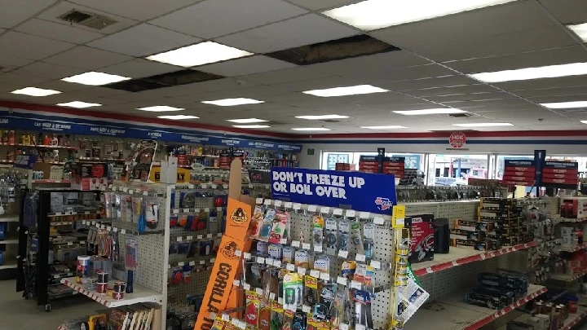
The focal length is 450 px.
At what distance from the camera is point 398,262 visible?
8.82ft

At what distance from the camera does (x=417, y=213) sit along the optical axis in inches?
159

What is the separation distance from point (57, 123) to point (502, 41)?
33.2ft

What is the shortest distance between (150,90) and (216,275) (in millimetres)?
5021

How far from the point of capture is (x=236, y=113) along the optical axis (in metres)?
10.9

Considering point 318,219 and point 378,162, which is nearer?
point 318,219

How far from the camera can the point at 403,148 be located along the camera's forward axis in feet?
46.6

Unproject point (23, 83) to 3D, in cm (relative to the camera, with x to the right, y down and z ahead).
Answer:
(-457, -138, 766)

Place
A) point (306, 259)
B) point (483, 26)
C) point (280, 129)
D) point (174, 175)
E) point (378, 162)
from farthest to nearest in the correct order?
point (280, 129) → point (378, 162) → point (174, 175) → point (483, 26) → point (306, 259)

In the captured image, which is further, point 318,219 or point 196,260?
point 196,260

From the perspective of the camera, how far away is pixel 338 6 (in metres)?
3.38

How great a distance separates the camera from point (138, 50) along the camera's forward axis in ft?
16.6

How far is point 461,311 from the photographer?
3.95 meters

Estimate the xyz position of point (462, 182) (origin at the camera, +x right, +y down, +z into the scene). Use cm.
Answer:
(513, 52, 1375)

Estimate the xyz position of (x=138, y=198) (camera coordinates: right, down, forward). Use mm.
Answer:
(-1457, 314, 4254)

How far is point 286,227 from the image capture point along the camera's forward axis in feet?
10.7

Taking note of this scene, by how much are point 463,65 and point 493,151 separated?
8.16m

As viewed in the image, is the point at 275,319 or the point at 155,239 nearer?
the point at 275,319

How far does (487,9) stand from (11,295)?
6650 mm

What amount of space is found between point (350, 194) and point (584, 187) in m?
7.12

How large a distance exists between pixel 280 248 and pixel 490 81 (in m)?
4.07

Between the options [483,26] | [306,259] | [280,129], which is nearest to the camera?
[306,259]

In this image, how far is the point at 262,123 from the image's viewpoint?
13258 millimetres
